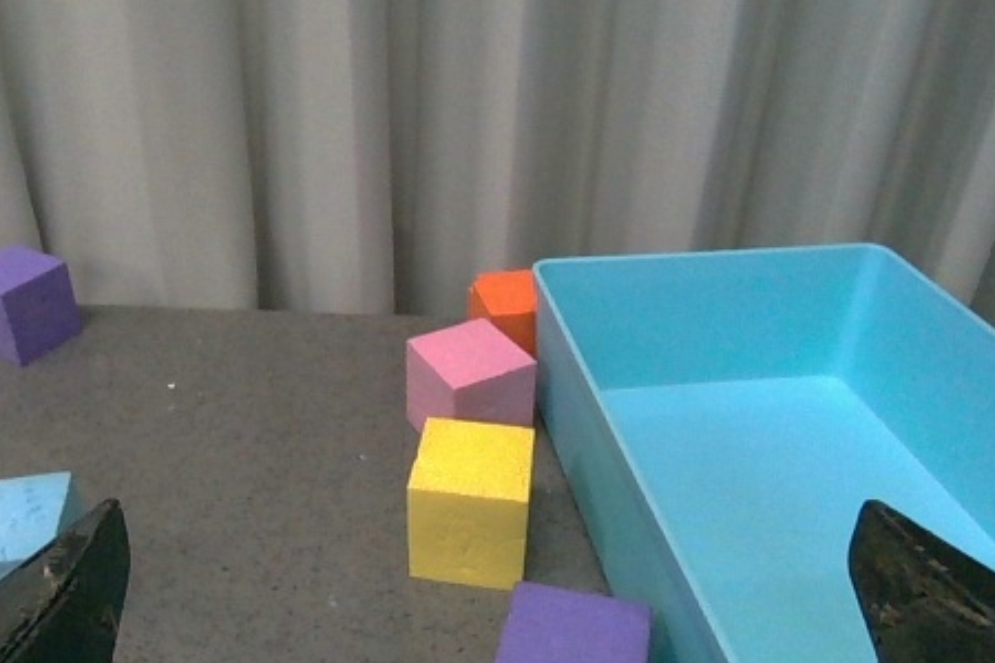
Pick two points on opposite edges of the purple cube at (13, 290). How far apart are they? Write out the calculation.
True span ≈ 8.6 cm
Opposite edges: (0, 250), (35, 357)
Apparent span = √((35 - 0)² + (357 - 250)²) = 113 px
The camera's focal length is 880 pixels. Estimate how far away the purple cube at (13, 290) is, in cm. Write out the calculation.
Depth = focal length · true span / apparent span = 880 · 8.6 / 113 = 67.0 cm
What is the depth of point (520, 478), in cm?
43.0
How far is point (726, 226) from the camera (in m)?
0.712
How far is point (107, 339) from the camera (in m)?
0.671
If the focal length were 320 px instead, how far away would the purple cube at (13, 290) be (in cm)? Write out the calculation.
Depth = focal length · true span / apparent span = 320 · 8.6 / 113 = 24.4 cm
